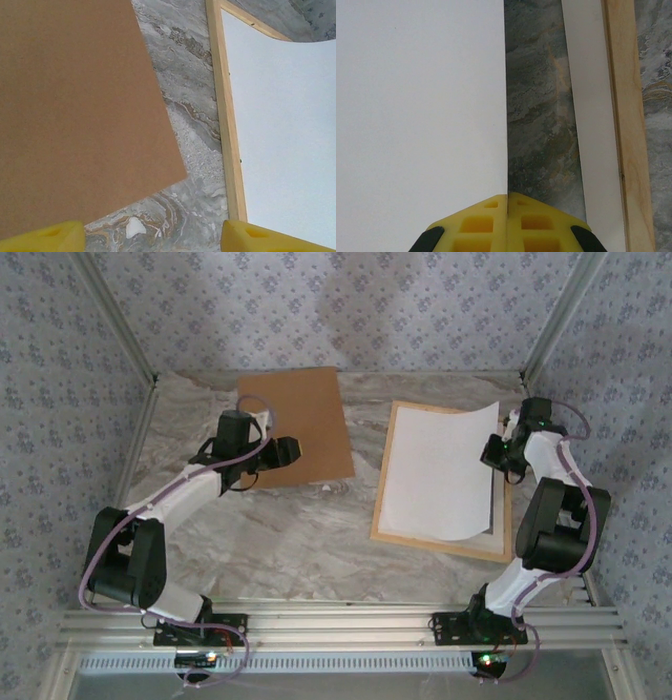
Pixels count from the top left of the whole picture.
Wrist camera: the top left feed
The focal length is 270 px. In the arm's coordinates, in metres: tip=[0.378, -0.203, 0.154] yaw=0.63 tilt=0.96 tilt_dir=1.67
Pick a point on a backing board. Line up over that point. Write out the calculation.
Backing board: at (31, 87)
Going straight down, the gripper lands at: (47, 231)
Error right in the picture ~ -0.028 m
Error up in the picture ~ 0.109 m
Picture right, in the arm's axes = (cos(yaw), sin(yaw)) = (cos(0.63), sin(0.63)) = (0.808, 0.589)
Picture up, in the arm's axes = (-sin(yaw), cos(yaw)) = (-0.589, 0.808)
Move = error right * picture right + error up * picture up = -0.028 * (0.808, 0.589) + 0.109 * (-0.589, 0.808) = (-0.087, 0.072) m
Target = tip + move = (0.378, -0.203) + (-0.087, 0.072) = (0.291, -0.131) m
Length of the move = sqrt((-0.087)**2 + 0.072**2) = 0.113 m
Lined up before moving (within 0.02 m)? 0.113 >= 0.02, so no
